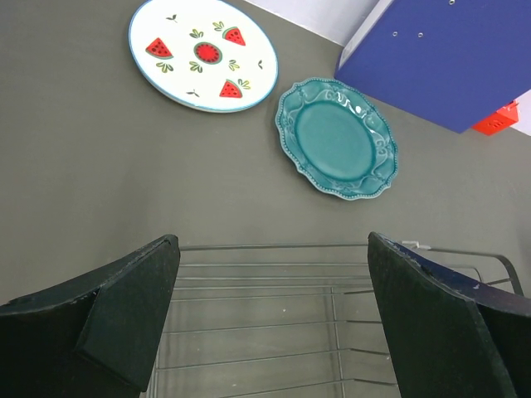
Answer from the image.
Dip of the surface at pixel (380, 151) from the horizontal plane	24°
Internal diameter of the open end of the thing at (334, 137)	18.5 cm
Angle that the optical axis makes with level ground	60°
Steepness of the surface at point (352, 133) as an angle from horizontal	1°
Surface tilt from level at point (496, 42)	89°
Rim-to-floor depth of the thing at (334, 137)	1.7 cm
